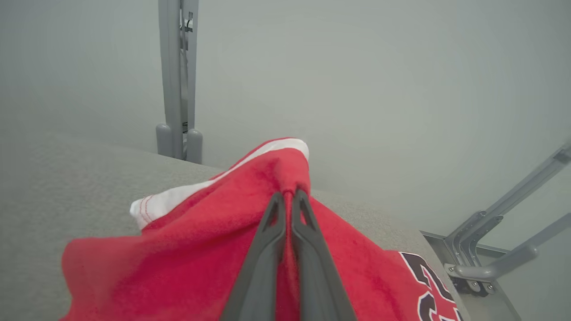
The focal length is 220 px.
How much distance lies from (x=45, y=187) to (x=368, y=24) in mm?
544

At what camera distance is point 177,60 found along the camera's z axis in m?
0.477

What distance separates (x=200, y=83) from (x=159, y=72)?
91mm

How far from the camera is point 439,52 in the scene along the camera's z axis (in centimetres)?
42.9

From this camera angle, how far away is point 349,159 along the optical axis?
1.978 ft

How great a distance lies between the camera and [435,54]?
431 mm

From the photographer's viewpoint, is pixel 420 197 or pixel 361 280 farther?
pixel 420 197

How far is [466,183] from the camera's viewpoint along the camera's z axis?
2.002 ft

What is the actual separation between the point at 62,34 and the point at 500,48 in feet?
2.985

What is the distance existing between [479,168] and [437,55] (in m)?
0.343

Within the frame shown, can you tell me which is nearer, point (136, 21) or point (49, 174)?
point (49, 174)

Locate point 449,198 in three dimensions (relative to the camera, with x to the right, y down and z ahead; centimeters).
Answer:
(49.3, 5.8, 64.9)

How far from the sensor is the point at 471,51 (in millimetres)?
420

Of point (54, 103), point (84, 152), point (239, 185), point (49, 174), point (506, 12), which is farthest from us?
point (54, 103)

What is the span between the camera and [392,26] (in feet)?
1.351

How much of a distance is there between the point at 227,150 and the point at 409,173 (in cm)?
51.4

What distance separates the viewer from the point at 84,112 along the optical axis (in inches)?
21.90

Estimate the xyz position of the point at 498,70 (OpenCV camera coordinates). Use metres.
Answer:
(0.442, -0.225, 0.434)

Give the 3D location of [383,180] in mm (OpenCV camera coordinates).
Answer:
(285, 4, 634)

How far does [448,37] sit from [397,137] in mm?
223

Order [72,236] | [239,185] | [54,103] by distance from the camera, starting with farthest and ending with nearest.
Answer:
[54,103] > [72,236] > [239,185]

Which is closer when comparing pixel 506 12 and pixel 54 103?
pixel 506 12

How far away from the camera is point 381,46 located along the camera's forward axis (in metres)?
0.433
